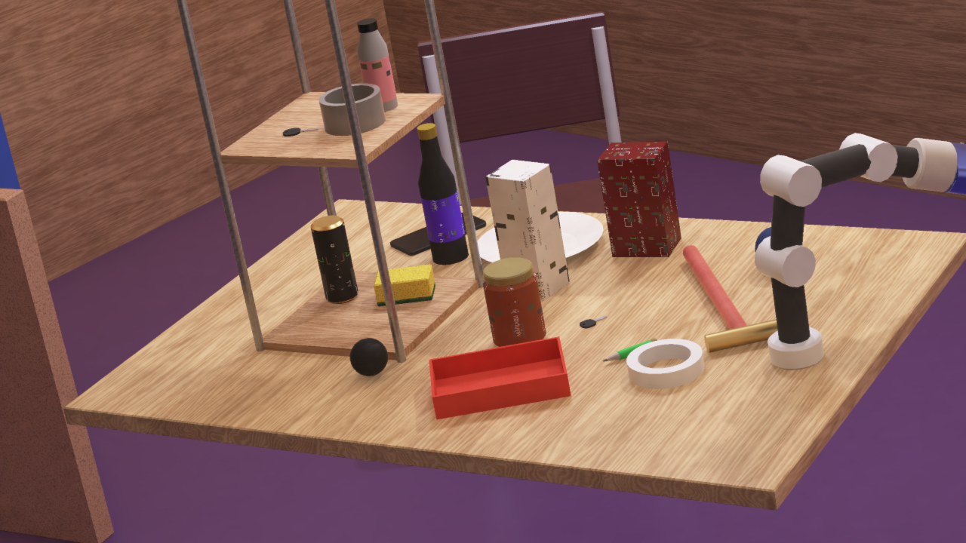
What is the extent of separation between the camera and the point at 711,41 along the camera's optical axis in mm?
6316

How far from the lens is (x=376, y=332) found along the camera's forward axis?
11.512 feet

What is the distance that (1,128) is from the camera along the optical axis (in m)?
5.316

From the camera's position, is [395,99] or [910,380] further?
[910,380]

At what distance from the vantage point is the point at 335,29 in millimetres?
3220

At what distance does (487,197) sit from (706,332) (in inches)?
75.85

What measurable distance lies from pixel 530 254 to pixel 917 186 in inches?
23.71

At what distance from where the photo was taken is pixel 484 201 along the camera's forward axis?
521.5 cm

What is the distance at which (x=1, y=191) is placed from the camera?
4.717 meters

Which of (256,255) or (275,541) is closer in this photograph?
(275,541)

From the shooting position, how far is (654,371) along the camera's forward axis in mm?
3207

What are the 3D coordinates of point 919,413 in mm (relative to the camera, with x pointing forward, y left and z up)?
(4925, -938, -306)

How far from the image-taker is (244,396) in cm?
341.2

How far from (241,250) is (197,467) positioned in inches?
73.32

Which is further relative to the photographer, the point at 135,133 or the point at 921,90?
the point at 135,133

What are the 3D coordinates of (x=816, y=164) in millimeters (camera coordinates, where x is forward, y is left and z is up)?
(3151, -459, 147)

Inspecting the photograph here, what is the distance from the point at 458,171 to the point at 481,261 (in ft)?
0.520

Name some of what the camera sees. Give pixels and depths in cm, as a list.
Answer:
- ball (368, 357): 336.9 cm
- key (296, 131): 345.7 cm
